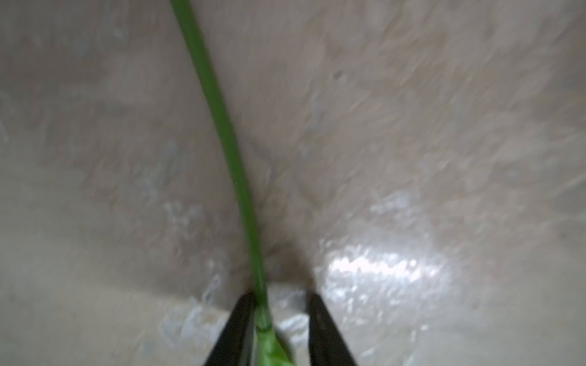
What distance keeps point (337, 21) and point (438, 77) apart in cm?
3.4

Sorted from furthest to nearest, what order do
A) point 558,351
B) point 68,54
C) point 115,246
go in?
point 558,351, point 115,246, point 68,54

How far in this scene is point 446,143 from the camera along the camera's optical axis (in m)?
0.080

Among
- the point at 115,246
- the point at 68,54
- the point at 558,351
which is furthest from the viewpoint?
the point at 558,351

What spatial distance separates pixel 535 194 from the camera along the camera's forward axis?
3.42 inches

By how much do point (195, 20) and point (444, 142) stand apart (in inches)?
3.32

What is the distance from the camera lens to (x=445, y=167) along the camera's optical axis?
3.24 inches

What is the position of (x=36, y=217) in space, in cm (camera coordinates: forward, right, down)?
(8.2, -9.4, 1.2)

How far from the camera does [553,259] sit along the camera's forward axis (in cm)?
9.6

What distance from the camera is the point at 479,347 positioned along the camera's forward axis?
0.109 metres

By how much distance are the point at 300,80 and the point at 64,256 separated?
4.23 inches

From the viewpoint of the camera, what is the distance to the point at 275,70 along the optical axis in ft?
0.230

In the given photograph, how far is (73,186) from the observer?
7.9 cm

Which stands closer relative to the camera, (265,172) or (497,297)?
(265,172)

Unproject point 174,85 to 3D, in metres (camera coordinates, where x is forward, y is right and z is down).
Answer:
(0.070, -0.037, -0.028)

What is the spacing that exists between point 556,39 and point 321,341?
0.107m

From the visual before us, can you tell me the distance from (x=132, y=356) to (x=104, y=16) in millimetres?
126

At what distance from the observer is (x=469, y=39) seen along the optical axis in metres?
0.070

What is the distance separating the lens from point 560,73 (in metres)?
0.074

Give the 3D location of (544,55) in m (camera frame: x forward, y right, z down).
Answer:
(0.072, 0.073, -0.035)

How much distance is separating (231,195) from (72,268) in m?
0.070

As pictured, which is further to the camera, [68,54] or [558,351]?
[558,351]

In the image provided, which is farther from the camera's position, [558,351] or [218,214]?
[558,351]
